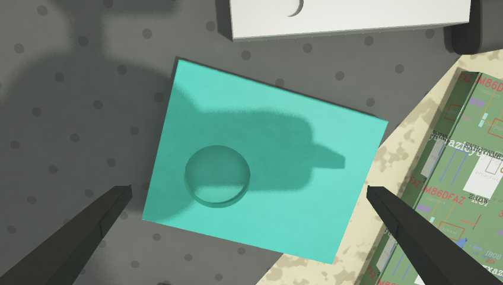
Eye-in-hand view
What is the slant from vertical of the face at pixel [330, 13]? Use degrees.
90
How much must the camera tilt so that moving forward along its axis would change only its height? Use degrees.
14
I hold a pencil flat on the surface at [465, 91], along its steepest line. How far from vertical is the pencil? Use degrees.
0
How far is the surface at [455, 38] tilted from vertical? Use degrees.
0
